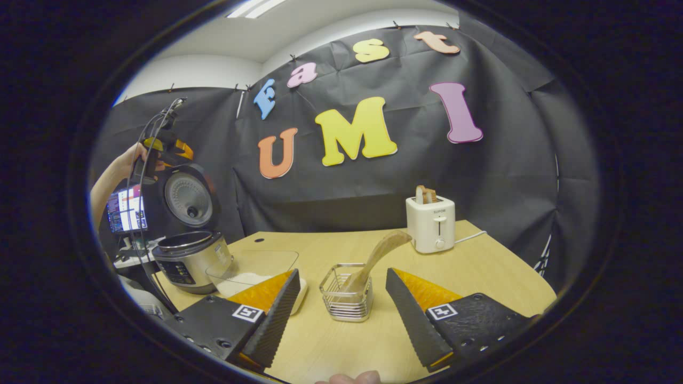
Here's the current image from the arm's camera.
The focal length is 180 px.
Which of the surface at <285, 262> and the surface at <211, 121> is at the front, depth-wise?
the surface at <285, 262>
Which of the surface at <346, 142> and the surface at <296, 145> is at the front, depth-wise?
the surface at <346, 142>
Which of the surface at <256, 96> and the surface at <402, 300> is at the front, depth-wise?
the surface at <402, 300>
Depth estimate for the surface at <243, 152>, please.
107.4 centimetres
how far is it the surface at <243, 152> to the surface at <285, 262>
97.7 centimetres
